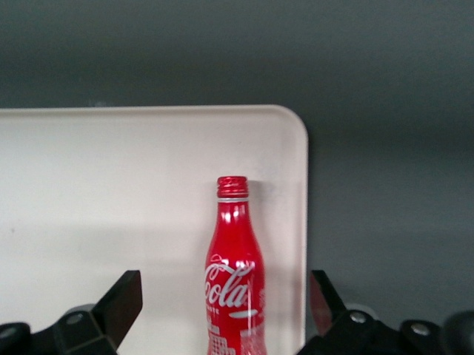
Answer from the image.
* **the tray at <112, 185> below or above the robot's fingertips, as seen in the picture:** Above.
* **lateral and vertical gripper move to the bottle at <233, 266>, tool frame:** 0.4 cm to the right and 3.2 cm down.
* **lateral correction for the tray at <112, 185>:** 12.9 cm to the left.
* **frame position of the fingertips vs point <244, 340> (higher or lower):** Higher.
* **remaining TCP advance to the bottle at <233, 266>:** 8.0 cm.
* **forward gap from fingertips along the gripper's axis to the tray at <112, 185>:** 15.4 cm.
